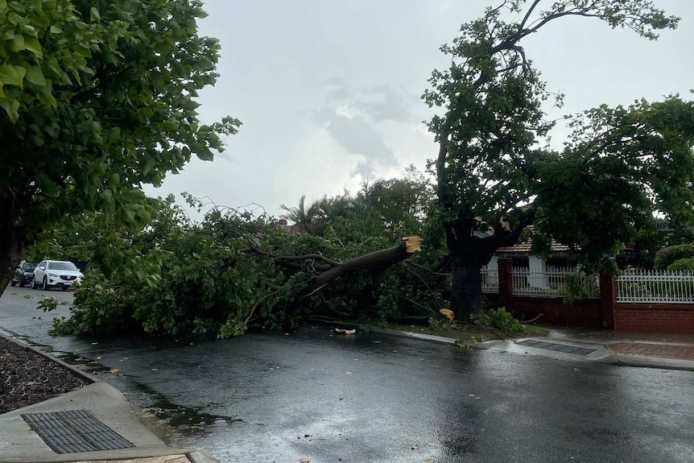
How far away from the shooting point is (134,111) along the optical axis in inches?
188

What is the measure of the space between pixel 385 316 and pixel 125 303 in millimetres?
6625

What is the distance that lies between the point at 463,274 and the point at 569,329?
3.44m

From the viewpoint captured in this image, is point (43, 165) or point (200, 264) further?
point (200, 264)

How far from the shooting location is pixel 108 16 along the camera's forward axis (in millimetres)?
4578

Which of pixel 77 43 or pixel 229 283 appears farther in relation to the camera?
pixel 229 283

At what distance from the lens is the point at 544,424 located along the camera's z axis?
20.0 feet

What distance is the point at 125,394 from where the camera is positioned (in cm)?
748

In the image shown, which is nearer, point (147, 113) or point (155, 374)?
point (147, 113)

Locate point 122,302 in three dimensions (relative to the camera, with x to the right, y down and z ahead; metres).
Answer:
(-5.55, 1.75, 13.67)

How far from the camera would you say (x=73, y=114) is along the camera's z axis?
4293 millimetres

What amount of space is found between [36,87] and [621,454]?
5.65m

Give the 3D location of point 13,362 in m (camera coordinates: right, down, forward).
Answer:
(-5.38, 2.12, 8.91)

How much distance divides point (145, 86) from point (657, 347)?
11.6m

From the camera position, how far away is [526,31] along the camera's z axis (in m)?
13.7

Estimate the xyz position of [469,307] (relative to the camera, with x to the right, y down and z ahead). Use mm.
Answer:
(3178, 1959, 14305)

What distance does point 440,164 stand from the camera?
47.0 ft

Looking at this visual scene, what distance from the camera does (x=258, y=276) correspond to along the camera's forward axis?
14.6 metres

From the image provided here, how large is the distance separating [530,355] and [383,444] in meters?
6.64

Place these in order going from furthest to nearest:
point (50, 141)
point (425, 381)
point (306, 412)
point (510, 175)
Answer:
point (510, 175) > point (425, 381) > point (306, 412) > point (50, 141)

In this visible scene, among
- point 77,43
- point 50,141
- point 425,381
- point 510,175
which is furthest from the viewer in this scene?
point 510,175

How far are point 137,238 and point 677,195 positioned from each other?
1168 cm

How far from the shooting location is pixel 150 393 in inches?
300
